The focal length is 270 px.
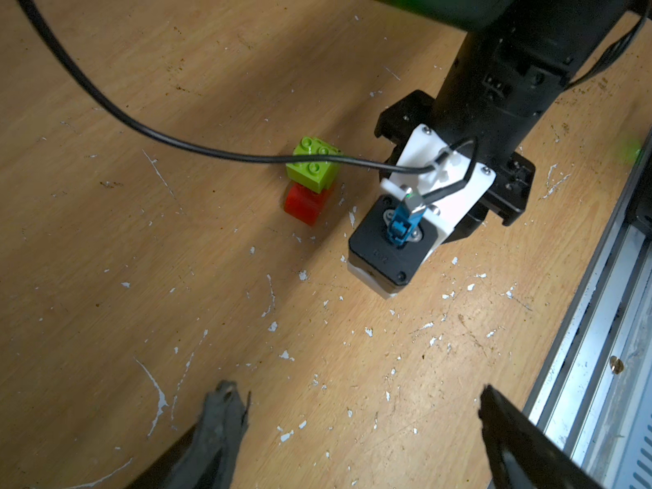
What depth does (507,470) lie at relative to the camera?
0.241 ft

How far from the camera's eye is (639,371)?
239mm

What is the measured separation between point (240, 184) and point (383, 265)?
214mm

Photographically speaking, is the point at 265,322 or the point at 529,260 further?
the point at 529,260

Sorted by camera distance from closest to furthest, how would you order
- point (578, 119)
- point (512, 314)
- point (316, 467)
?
point (316, 467)
point (512, 314)
point (578, 119)

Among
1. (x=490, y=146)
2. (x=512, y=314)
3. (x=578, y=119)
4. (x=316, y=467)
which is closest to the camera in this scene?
(x=490, y=146)

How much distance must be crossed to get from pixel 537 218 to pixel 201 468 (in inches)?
13.97

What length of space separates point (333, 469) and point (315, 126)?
0.307 m

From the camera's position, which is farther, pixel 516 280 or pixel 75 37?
pixel 75 37

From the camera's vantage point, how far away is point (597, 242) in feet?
0.922

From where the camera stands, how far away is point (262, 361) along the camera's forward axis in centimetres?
24.5

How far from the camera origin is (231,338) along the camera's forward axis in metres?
0.250

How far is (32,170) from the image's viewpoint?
0.940 feet

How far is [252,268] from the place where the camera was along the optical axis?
26.6 cm

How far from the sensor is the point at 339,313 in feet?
0.841

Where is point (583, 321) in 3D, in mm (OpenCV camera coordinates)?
(268, 75, 256)

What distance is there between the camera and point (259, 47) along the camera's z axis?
336 mm

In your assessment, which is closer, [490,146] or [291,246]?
[490,146]

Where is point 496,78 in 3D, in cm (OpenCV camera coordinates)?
(7.9, -7.1, 11.9)

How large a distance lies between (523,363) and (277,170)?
1.000 feet

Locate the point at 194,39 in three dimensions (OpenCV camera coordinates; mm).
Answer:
(-147, -218, 335)

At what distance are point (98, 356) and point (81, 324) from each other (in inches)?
1.19

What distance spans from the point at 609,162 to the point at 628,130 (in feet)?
0.213
